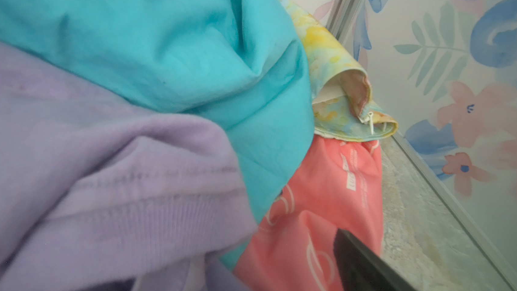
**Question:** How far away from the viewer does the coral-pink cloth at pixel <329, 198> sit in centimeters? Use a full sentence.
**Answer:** The camera sees the coral-pink cloth at pixel <329, 198> at a depth of 13.6 cm.

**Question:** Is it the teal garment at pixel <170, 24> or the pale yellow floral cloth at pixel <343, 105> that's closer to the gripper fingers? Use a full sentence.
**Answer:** For the teal garment versus the pale yellow floral cloth at pixel <343, 105>, the item nearer the tool tip is the teal garment.

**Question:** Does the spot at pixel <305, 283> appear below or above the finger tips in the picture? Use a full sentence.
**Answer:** In the picture, the spot at pixel <305, 283> is below the finger tips.

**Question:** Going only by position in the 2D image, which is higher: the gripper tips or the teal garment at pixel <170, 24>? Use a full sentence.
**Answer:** In the 2D image, the teal garment at pixel <170, 24> appears higher than the gripper tips.

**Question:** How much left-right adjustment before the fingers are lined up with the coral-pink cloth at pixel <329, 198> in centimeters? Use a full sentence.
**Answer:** Laterally, the coral-pink cloth at pixel <329, 198> lies away from the gripper tips by 6.2 cm to the right.

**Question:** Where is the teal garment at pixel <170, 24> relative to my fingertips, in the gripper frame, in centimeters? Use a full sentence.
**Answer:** The hand-frame displacement from the fingertips to the teal garment at pixel <170, 24> is 2.9 cm to the left, 8.4 cm up and 3.7 cm forward.

